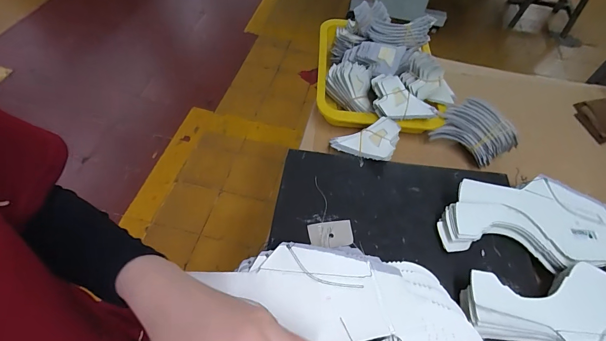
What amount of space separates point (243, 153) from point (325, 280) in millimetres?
1047

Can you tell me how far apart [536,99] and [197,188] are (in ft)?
3.583

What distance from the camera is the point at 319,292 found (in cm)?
32.3

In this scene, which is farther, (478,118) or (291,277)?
(478,118)

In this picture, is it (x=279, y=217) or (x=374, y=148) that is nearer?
(x=279, y=217)

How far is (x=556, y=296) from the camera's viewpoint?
33.0 centimetres

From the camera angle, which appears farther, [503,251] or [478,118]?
[478,118]

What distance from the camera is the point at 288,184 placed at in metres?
0.424

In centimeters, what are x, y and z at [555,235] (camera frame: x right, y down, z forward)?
(29.5, 7.6, 37.6)

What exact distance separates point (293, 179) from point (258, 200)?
0.840 m

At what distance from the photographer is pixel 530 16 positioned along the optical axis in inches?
72.41

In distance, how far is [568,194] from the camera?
0.397 meters

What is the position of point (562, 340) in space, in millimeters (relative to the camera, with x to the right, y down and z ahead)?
(251, 164, 312)

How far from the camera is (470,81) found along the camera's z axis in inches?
23.29

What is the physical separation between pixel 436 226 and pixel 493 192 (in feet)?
0.254

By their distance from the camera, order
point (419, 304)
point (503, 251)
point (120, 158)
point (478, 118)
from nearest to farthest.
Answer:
1. point (419, 304)
2. point (503, 251)
3. point (478, 118)
4. point (120, 158)

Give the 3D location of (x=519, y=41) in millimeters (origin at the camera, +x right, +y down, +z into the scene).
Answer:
(1267, -753, 1885)

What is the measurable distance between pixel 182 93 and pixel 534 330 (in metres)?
2.057

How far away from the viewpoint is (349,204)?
40.6 cm

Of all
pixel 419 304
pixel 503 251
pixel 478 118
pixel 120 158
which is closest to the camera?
pixel 419 304

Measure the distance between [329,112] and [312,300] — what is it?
0.862 feet

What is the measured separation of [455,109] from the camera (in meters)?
0.464

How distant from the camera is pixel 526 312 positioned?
1.048 feet
